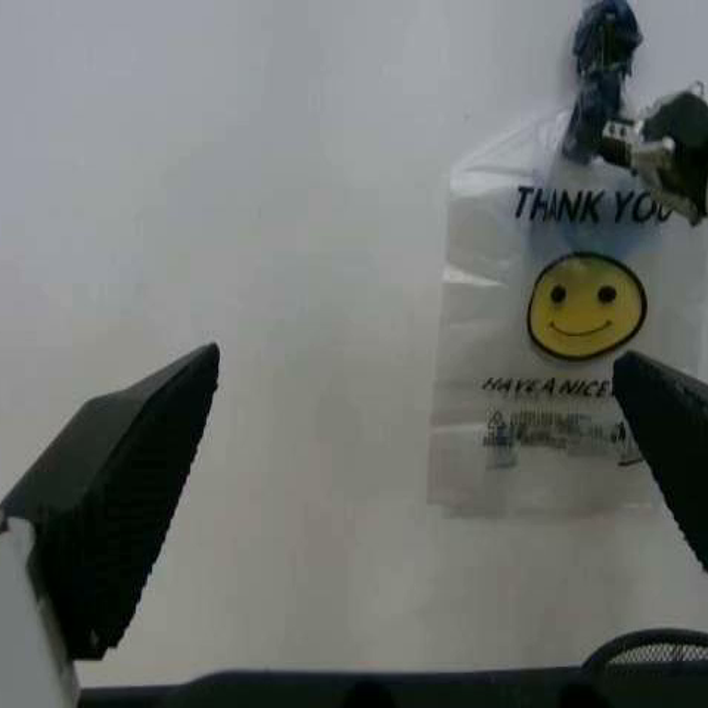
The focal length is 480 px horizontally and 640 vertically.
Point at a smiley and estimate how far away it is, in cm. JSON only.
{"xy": [590, 301], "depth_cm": 48.8}
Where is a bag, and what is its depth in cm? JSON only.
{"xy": [571, 272], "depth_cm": 48.2}
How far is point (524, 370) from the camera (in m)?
0.499
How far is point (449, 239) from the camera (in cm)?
48.1
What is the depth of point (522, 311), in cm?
48.9
